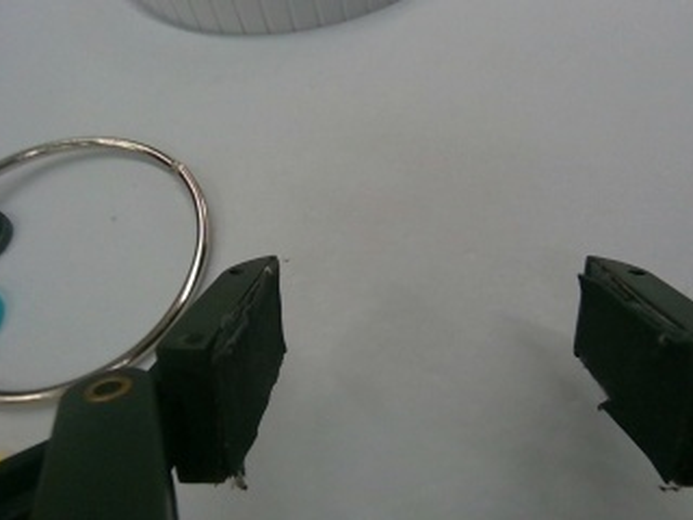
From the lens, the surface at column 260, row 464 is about 11.3 cm away.
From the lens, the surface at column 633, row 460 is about 10.1 cm away.
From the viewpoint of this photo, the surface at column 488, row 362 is 11.7 cm away.
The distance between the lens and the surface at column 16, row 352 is 13.8 cm.
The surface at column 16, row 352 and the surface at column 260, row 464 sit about 7.8 cm from each other.
